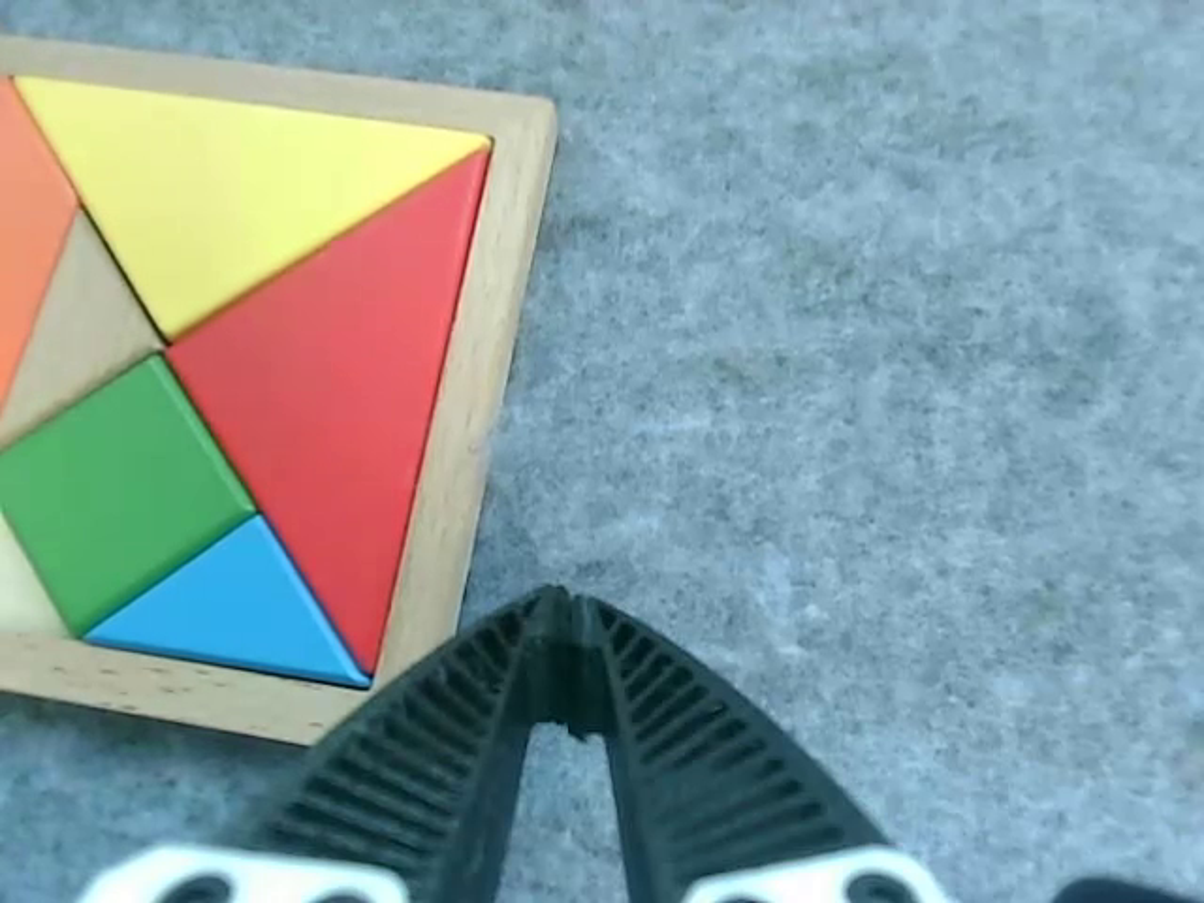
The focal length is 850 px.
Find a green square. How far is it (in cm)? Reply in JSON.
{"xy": [115, 488], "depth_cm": 14.0}
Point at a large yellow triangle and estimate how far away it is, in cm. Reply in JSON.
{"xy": [247, 181], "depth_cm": 15.4}
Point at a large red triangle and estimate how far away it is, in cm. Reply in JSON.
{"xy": [341, 414], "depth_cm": 14.3}
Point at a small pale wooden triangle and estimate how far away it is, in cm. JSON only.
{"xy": [76, 320], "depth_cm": 14.8}
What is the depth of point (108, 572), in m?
0.137
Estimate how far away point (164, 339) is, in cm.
14.7
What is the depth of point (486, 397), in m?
0.144
